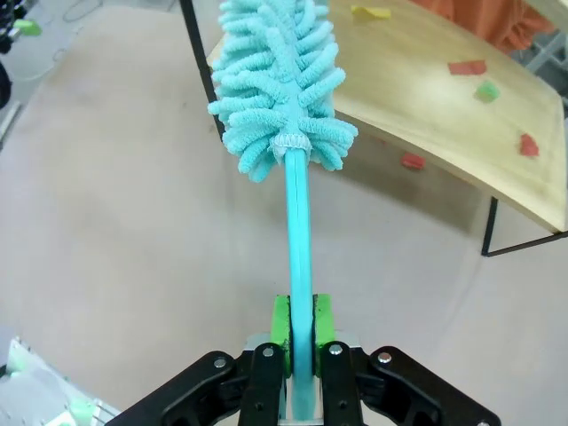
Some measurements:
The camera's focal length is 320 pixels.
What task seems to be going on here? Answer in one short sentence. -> The gripper is holding a duster, seemingly to clear the small colored scraps off the table.
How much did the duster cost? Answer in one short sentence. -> I can't tell the duster's price from the photo.
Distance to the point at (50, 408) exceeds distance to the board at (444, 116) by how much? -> 138 millimetres.
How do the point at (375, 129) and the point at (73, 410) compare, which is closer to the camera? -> The point at (375, 129).
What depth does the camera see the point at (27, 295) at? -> 361 millimetres.
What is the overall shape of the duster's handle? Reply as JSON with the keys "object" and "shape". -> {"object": "duster handle", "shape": "long, straight and thin"}
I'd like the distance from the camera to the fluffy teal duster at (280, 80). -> 129 millimetres.
